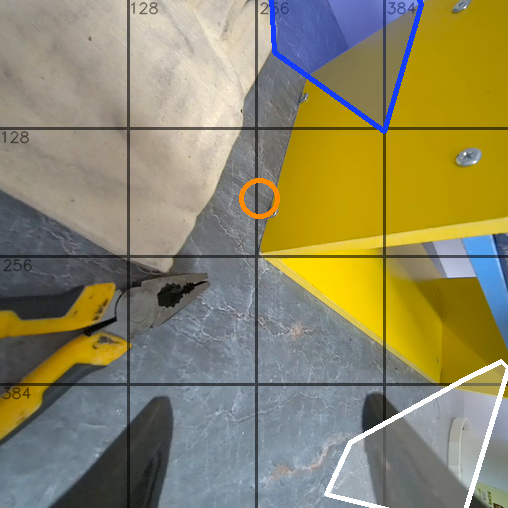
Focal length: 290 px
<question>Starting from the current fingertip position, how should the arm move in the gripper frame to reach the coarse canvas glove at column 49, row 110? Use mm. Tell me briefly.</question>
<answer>95 millimeters left, 83 millimeters up and 82 millimeters forward to get there.</answer>
